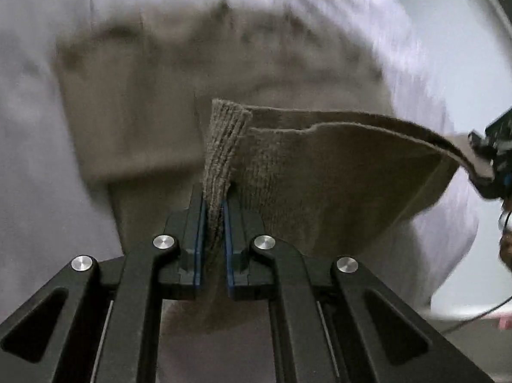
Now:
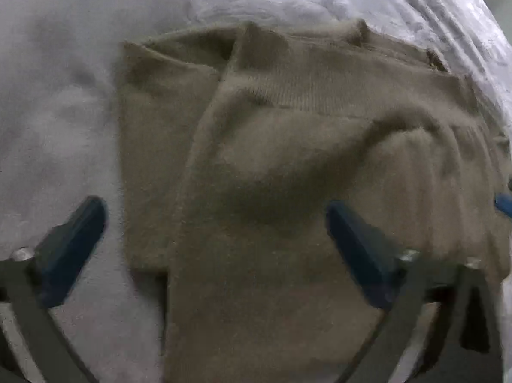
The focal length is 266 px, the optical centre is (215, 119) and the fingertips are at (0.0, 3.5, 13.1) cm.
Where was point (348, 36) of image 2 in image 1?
[212, 14]
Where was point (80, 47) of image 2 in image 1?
[25, 49]
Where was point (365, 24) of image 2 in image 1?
[226, 1]
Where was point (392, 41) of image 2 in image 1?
[252, 11]
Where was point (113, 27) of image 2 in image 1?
[45, 31]
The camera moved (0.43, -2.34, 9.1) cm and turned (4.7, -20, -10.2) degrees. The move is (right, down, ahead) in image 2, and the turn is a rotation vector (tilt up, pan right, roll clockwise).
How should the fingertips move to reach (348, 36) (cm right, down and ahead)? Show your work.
Same point in image 1: (212, 14)
Lens distortion: too large to triangulate
Depth ≈ 21.5 cm
Right of the camera ≈ 12.4 cm
Down from the camera ≈ -7.8 cm
From the fingertips = (right, down, depth) - fingertips = (12.4, -7.8, 21.5) - (0.0, 3.5, 13.1) = (12.4, -11.3, 8.4) cm
Between the fingers? no
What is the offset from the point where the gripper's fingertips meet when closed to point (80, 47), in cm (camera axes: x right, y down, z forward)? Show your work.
Same point in image 1: (25, 49)
Lens distortion: too large to triangulate
Depth ≈ 16.6 cm
Right of the camera ≈ -9.5 cm
Down from the camera ≈ -5.1 cm
From the fingertips = (right, down, depth) - fingertips = (-9.5, -5.1, 16.6) - (0.0, 3.5, 13.1) = (-9.5, -8.6, 3.5) cm
Between the fingers? no
